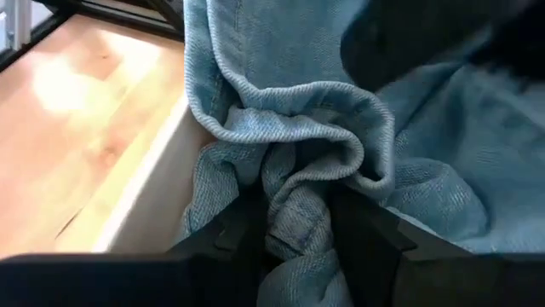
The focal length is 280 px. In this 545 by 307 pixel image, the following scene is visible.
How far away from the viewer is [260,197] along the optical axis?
3.59 inches

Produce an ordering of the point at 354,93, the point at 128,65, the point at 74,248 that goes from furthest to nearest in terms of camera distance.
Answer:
1. the point at 128,65
2. the point at 74,248
3. the point at 354,93

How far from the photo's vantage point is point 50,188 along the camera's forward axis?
300mm

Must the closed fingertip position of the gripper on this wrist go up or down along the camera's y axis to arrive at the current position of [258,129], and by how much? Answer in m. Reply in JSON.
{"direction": "up", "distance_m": 0.026}

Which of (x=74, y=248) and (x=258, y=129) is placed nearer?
(x=258, y=129)

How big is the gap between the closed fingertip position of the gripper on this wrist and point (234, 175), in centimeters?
3.0

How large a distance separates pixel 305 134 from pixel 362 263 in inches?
1.57

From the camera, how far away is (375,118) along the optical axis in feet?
0.30

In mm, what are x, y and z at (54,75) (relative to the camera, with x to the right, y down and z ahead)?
(-315, -114, 395)

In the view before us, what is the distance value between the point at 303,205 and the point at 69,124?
1.234 ft

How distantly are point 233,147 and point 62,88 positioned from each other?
418mm

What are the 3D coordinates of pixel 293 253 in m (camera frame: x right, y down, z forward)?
(0.007, 0.033, 0.091)

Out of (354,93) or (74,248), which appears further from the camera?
(74,248)

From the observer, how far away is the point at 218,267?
0.154 feet

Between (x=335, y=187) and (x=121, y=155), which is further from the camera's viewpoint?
(x=121, y=155)

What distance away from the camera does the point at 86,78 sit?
0.39 meters

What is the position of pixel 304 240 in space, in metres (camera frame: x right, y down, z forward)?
(0.011, 0.028, 0.090)

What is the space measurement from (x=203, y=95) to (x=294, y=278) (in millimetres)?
64

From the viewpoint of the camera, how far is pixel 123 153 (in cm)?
32.3

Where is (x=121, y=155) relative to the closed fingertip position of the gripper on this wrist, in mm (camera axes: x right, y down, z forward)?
(-187, -17, 212)

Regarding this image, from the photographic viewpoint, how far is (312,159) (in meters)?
0.10

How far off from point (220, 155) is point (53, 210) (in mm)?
297

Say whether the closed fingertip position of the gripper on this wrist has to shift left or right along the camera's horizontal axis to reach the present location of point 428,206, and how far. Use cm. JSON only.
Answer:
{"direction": "right", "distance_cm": 5.0}

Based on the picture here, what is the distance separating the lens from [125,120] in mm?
349

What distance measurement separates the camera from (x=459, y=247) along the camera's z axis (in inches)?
2.41

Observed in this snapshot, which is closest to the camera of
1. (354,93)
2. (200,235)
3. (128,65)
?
(200,235)
